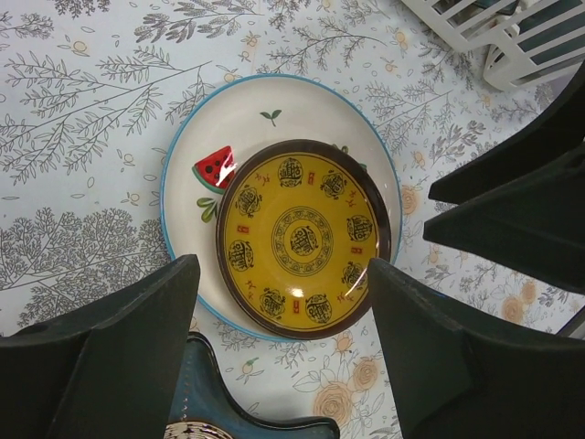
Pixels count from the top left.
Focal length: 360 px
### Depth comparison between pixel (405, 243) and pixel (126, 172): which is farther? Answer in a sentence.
It's pixel (405, 243).

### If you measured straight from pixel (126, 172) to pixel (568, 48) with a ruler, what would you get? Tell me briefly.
Somewhere around 415 mm.

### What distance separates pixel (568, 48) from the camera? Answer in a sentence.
I'd estimate 341 mm.

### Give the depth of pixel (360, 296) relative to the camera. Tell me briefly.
Estimated at 292 mm.

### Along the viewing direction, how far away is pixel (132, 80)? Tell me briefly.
Around 259 mm.

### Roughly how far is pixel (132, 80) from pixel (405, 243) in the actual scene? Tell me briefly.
~280 mm

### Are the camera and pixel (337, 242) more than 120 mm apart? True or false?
true

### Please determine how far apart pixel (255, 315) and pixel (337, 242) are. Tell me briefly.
Approximately 94 mm.

